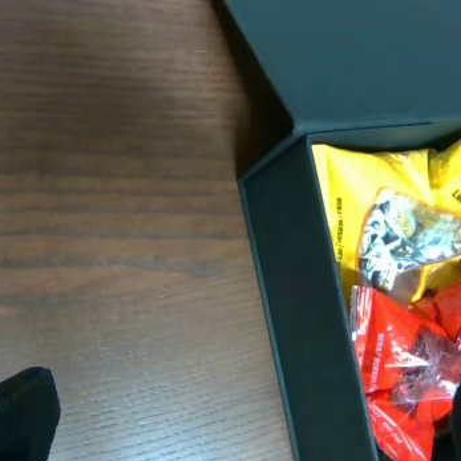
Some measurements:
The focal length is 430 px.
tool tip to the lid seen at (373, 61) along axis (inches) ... 7.1
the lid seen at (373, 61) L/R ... right
